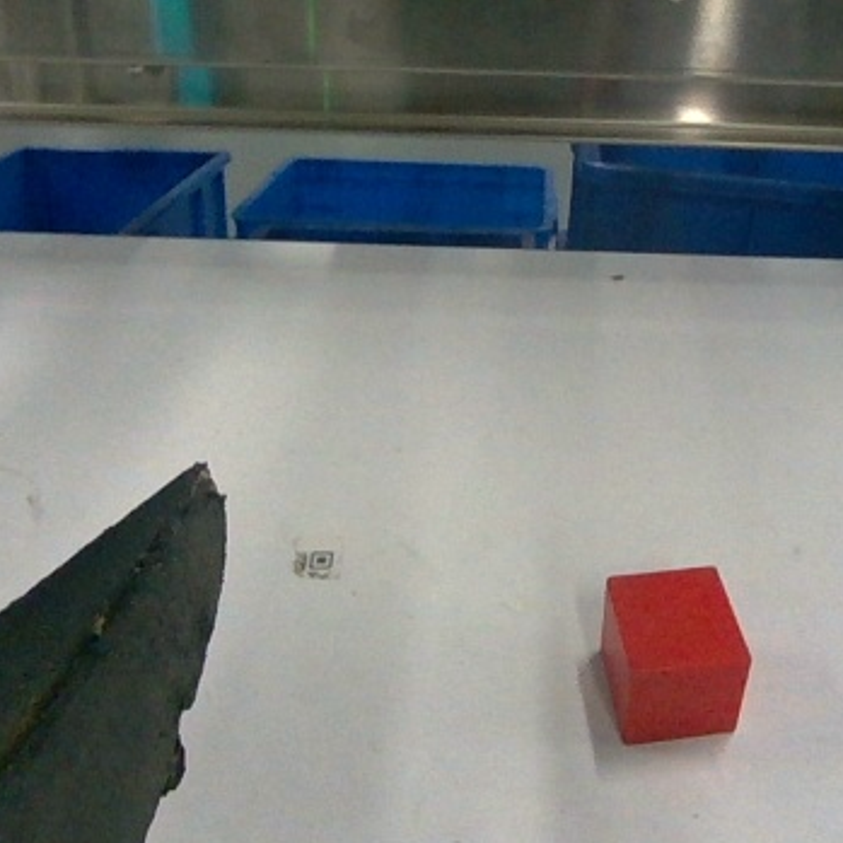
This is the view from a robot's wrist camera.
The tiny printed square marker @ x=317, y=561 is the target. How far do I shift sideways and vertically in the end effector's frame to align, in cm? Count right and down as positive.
[-9.0, 18.8]

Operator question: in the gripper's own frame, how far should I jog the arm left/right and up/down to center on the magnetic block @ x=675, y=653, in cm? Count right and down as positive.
[2.9, 15.7]

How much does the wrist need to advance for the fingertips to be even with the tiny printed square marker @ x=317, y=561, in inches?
6.9

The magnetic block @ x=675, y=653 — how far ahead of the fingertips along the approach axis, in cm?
11.1

